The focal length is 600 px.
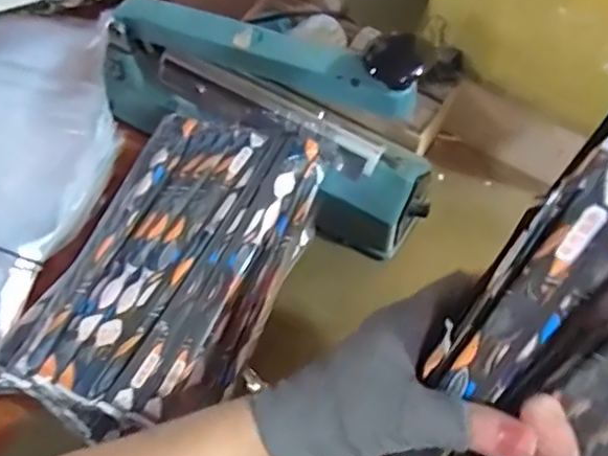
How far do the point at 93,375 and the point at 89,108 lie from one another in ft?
0.895

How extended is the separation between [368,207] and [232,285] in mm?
133

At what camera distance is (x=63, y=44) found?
0.625 m

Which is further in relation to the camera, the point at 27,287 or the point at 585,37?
the point at 27,287

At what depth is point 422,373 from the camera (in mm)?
288

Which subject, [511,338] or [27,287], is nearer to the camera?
[511,338]

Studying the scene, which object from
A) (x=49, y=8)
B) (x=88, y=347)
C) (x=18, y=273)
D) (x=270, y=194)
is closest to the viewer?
(x=88, y=347)

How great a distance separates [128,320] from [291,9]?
0.329 metres

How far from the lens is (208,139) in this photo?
478 millimetres

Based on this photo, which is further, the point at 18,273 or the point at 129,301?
the point at 18,273

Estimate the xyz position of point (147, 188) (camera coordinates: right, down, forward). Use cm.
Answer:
(-11.9, -2.9, 45.7)

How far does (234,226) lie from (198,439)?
6.73 inches

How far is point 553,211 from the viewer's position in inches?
9.44

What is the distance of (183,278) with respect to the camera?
1.363 ft

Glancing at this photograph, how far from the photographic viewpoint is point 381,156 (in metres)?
0.470

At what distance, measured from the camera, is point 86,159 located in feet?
1.799

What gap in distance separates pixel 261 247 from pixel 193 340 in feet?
0.268

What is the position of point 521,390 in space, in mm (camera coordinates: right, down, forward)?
(98, 74, 265)

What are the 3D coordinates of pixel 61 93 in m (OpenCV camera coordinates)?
(-0.223, -0.123, 0.560)

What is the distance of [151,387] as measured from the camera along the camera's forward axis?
1.279 feet

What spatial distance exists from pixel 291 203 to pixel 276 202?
0.043 feet

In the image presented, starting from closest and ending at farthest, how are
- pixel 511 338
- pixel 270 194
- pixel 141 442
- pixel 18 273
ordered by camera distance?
pixel 511 338 → pixel 141 442 → pixel 270 194 → pixel 18 273

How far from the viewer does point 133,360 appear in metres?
0.391
